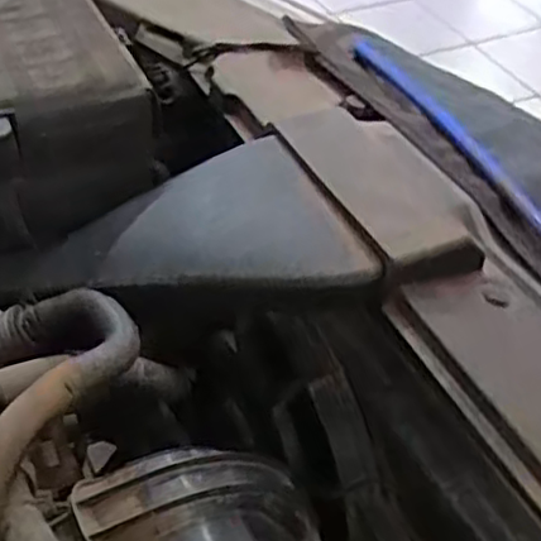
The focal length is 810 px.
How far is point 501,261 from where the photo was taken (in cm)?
63.4

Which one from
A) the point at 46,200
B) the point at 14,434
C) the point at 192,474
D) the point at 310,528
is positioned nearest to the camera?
the point at 14,434

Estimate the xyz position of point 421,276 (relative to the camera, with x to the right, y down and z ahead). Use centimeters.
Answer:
(10.6, 0.5, 58.1)

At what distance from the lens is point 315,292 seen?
0.584m

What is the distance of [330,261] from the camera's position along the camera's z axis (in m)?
0.583

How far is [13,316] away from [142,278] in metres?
0.099

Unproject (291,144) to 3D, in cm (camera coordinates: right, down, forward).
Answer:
(1.6, -10.2, 67.0)

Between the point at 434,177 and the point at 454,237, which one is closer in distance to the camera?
the point at 454,237

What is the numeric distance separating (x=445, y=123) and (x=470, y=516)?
374mm

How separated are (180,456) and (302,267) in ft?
0.549

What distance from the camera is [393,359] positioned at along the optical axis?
63.3 centimetres

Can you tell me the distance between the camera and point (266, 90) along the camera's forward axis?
0.764 meters

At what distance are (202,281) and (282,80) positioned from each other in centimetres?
28.1

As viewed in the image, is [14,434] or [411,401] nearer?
[14,434]

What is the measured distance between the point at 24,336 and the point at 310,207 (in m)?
0.234

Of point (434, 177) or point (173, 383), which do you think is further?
point (434, 177)

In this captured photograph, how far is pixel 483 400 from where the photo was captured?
0.529 meters

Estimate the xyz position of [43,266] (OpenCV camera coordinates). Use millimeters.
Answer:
(-176, -4, 614)

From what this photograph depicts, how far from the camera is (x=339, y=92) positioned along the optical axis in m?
0.778

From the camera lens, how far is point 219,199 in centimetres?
62.1

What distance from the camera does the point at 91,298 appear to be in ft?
1.821

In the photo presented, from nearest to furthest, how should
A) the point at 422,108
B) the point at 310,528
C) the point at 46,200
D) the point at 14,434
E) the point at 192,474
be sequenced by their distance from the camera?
the point at 14,434 < the point at 192,474 < the point at 310,528 < the point at 46,200 < the point at 422,108

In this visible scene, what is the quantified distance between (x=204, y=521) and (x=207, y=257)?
0.201 m
